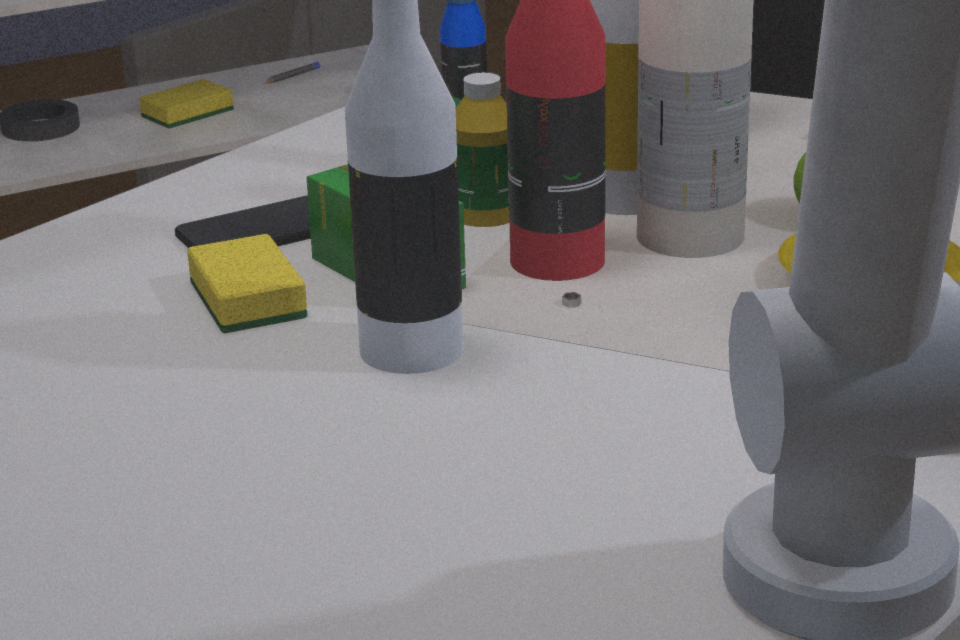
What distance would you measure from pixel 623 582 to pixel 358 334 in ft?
1.139

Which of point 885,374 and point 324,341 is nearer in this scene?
point 885,374

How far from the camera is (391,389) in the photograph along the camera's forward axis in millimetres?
1312

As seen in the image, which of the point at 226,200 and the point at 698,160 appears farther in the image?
the point at 226,200

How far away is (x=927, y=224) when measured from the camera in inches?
36.49

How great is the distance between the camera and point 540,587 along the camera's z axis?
108.7 cm

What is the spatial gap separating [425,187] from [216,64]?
184.3cm

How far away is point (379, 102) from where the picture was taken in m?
1.253

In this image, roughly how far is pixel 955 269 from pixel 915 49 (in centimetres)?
58.8

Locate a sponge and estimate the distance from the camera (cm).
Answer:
(247, 283), 140.6 cm

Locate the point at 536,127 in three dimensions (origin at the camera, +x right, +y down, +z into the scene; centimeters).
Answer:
(4.3, -14.5, 141.4)

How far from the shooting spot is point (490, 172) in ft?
5.074

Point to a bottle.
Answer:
[483, 152]

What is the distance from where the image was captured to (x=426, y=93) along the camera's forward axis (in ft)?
4.123

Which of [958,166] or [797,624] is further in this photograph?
[797,624]

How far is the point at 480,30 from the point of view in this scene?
175.8 centimetres

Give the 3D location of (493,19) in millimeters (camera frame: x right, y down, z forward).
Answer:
(35, -768, 4795)

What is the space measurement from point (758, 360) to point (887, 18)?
0.220 meters

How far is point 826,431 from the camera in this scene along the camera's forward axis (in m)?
0.979
